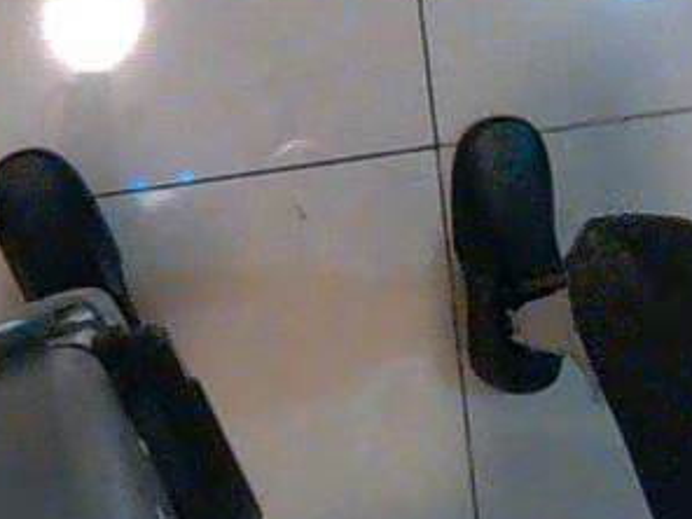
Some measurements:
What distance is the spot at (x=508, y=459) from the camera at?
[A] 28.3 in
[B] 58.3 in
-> A
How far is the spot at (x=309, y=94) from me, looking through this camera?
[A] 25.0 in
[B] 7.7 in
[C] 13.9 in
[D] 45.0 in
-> A
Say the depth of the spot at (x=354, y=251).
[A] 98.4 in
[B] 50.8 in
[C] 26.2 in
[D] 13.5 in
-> C
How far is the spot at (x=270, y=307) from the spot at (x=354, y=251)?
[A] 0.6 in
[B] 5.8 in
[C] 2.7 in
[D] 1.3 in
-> C
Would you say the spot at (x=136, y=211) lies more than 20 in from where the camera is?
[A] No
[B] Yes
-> B
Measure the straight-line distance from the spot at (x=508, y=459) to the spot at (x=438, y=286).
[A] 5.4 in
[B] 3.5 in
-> A
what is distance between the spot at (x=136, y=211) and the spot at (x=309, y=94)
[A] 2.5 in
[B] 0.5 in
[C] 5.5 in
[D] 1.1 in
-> C
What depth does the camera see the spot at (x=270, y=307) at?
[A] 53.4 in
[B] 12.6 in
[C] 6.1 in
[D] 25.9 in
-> D
